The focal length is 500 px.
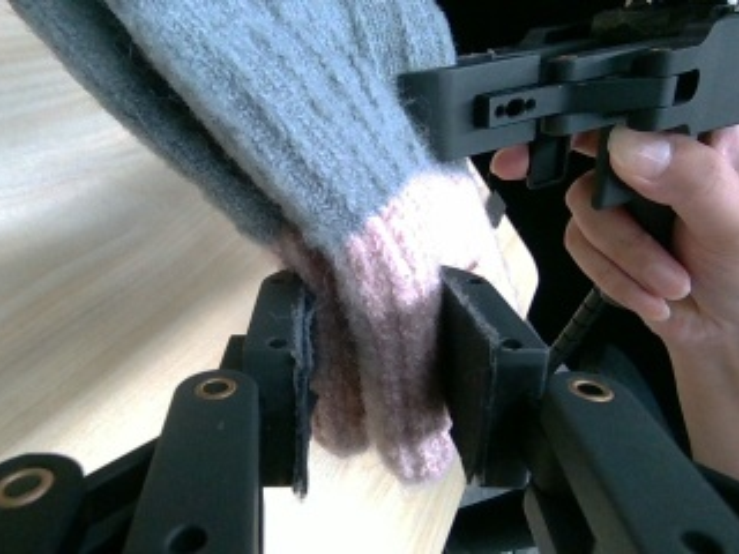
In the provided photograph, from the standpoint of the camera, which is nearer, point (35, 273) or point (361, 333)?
point (361, 333)

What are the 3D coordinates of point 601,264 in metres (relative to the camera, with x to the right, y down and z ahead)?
(0.095, -0.005, 0.215)

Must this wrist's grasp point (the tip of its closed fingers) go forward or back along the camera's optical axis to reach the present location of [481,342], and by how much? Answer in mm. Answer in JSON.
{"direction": "back", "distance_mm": 36}

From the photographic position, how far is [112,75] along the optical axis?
2.68 inches

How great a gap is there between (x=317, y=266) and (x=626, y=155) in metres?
0.11

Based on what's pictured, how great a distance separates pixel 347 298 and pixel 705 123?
0.411 ft

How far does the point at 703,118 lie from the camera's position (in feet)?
0.48

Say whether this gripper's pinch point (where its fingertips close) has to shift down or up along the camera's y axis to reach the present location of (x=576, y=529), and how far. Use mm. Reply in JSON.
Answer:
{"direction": "down", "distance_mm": 25}

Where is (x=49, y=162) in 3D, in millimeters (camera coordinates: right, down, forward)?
(-128, -46, 189)

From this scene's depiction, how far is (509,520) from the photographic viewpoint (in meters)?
0.53

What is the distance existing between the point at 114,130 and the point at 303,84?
0.558ft

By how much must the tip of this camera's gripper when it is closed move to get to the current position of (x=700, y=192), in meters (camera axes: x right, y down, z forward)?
(0.102, -0.033, 0.051)

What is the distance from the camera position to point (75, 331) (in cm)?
17.5

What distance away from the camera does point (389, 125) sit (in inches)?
4.03

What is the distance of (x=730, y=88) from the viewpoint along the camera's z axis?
146 mm

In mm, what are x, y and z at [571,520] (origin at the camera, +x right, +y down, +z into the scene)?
(25, 31, 65)

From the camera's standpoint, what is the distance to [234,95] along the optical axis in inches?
2.88

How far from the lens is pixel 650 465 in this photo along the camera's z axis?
54 mm

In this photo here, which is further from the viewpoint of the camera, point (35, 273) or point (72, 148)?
point (72, 148)

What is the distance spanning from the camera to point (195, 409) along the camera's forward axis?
6.1 cm

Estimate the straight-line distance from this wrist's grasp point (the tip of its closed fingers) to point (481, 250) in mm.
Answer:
34

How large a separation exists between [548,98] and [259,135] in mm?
94

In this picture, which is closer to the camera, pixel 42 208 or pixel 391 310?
pixel 391 310

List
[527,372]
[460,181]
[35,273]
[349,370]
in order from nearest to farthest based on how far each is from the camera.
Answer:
[527,372] < [349,370] < [460,181] < [35,273]

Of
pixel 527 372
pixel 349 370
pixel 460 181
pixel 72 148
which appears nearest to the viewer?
pixel 527 372

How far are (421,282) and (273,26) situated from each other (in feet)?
0.17

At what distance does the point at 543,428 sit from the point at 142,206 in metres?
0.20
